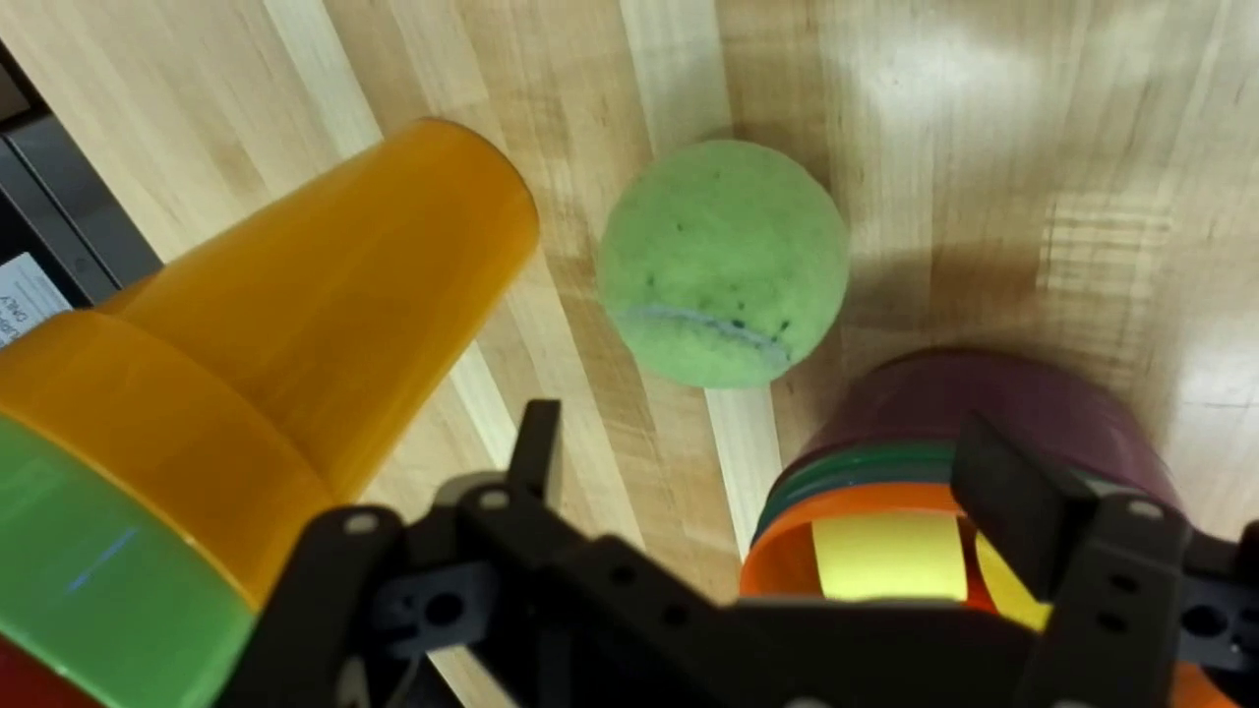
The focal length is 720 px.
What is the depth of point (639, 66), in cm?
19.9
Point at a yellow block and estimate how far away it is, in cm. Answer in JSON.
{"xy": [889, 554], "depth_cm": 18.8}
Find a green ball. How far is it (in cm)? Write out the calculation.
Pixel: (723, 249)
Endpoints: (598, 264), (847, 264)
Span in the image = 847 − 598 = 249 px
True span ≈ 6.0 cm
Distance = focal length × true span / span in the image = 720 × 6.0 / 249 = 17.3 cm
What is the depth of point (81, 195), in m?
2.169
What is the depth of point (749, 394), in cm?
26.4
